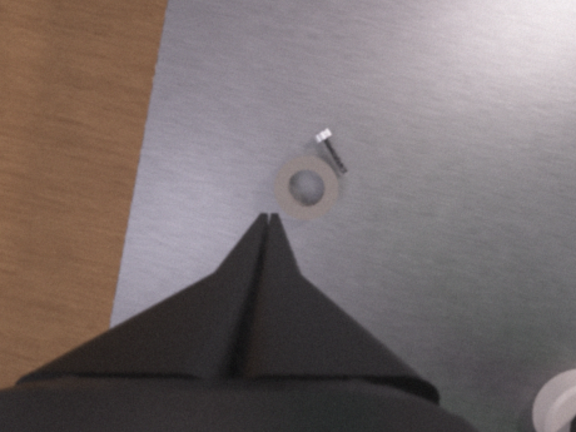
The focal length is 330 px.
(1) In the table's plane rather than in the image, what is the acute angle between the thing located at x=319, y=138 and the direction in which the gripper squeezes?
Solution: 58 deg
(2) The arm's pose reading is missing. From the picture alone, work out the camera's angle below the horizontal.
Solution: 78 deg
